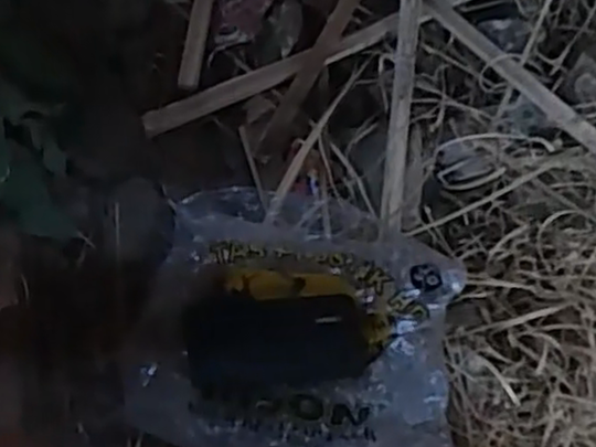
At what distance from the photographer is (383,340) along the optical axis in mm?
749

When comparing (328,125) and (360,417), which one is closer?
(360,417)

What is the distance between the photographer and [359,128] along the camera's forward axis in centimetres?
86.3

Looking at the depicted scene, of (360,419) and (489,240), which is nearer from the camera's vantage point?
(360,419)

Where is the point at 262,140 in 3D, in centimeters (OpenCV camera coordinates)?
(-3.9, -8.8, 83.0)

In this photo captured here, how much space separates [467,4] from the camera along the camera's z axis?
3.123 feet

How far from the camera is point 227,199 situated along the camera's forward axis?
0.757 metres

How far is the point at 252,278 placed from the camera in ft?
2.444

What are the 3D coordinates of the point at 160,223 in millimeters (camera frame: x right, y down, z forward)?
(-139, 0, 774)

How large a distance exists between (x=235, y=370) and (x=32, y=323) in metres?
0.192

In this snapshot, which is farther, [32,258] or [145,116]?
[145,116]

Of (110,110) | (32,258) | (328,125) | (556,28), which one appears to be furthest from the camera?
(556,28)

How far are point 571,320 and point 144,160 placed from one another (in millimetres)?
449

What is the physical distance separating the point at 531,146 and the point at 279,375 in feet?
1.283

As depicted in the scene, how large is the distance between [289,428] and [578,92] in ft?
1.684

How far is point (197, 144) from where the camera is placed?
0.810 m

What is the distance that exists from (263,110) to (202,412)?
0.336 meters

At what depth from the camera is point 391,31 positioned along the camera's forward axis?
3.018ft

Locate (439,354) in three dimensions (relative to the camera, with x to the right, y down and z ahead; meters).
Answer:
(0.125, 0.119, 0.731)

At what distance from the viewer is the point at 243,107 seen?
0.840 metres

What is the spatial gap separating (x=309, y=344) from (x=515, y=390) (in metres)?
0.201

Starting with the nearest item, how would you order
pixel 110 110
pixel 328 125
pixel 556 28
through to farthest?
pixel 110 110 < pixel 328 125 < pixel 556 28

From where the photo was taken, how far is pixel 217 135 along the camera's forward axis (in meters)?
0.821
